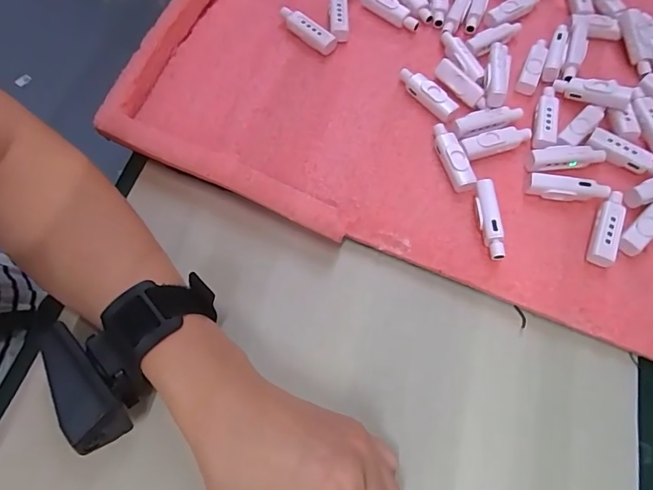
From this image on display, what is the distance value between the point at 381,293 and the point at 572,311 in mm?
125

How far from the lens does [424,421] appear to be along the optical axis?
0.263m

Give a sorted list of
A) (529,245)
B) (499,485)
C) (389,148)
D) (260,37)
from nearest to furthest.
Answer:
(499,485) → (529,245) → (389,148) → (260,37)

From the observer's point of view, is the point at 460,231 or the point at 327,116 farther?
the point at 327,116

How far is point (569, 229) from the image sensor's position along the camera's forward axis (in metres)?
0.301

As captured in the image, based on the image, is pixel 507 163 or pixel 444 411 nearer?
pixel 444 411

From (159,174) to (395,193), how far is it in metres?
0.179

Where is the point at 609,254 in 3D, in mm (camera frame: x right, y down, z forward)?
(188, 6, 283)

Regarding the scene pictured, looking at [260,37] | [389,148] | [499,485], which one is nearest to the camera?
[499,485]

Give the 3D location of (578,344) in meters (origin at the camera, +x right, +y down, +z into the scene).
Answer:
(0.167, 0.066, 0.282)

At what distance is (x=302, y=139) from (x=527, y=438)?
251mm

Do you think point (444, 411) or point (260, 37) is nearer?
point (444, 411)

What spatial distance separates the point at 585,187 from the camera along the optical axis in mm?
300

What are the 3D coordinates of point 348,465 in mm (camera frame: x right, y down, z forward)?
(10, 102, 199)

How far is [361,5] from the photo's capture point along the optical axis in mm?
388

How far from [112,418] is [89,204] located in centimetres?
12.5

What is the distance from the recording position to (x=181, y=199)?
12.79 inches

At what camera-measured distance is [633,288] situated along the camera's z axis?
11.18 inches

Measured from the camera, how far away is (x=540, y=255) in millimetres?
295

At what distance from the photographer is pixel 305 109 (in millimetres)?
342

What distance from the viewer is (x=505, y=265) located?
291 mm

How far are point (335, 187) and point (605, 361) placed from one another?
8.41 inches

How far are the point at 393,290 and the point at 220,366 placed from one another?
0.128 metres
